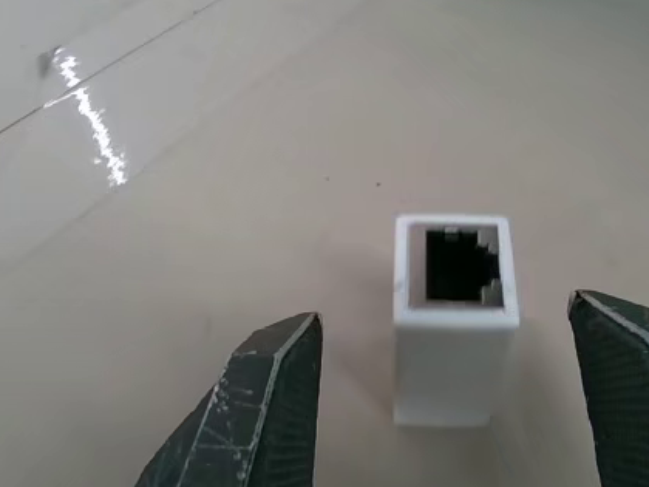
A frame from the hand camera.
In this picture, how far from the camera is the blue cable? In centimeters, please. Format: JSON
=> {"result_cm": null}
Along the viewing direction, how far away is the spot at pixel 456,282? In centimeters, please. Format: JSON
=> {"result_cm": 9.4}
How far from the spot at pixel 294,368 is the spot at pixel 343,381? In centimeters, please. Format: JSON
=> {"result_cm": 3.0}
